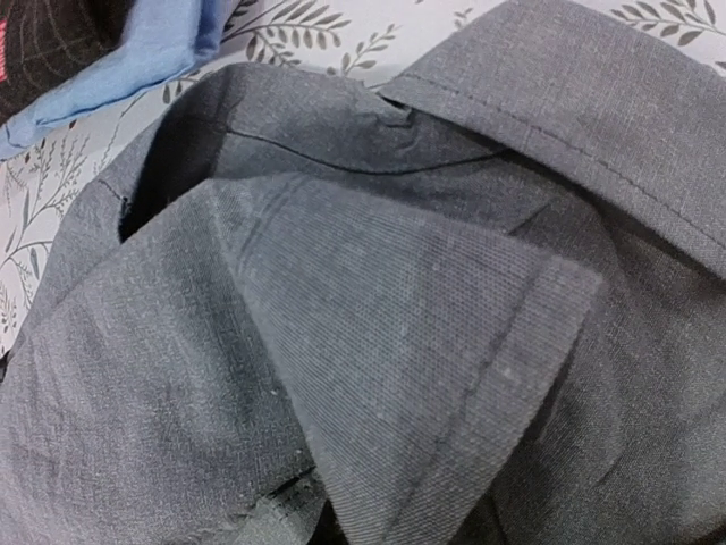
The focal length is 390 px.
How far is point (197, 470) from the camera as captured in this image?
0.071 meters

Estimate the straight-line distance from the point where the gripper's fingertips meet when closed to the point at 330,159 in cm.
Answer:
8.2

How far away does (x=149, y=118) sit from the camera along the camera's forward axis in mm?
133

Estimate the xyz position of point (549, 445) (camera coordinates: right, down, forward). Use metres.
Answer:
(0.037, 0.035, 0.067)

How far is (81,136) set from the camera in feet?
0.502

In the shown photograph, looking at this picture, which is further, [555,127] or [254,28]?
[254,28]

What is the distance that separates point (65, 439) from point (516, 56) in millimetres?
155

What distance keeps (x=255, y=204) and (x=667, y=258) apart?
0.090m

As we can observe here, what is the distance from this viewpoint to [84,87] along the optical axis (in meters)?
0.100

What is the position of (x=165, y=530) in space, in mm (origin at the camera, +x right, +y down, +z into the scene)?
(-48, 63, 70)

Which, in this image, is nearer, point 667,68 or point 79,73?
point 667,68

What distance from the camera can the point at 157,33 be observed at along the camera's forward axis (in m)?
0.092

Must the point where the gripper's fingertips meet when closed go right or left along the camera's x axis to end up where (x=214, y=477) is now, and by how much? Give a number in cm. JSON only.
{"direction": "left", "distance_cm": 3.3}

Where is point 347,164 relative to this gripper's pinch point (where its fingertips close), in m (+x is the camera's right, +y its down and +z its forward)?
(-0.006, -0.079, 0.003)

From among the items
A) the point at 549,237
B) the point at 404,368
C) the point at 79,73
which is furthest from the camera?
the point at 79,73

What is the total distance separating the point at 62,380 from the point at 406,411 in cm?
9.6

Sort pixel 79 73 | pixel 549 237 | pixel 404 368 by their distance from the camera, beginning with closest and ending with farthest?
pixel 404 368 → pixel 549 237 → pixel 79 73

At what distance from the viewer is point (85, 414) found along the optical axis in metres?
0.079

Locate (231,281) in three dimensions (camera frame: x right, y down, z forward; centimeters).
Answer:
(-2.8, 0.2, 7.9)

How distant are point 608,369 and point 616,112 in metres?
0.055

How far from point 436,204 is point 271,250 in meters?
0.039

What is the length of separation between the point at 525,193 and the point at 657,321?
4.2 centimetres

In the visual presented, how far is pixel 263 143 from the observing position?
0.103 m

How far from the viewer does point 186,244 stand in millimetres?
80

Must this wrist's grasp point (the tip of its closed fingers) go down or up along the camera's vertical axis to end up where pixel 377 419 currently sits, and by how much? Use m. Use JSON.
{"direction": "up", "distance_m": 0.030}

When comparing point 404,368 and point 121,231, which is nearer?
point 404,368

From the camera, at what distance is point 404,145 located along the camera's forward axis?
9.1cm
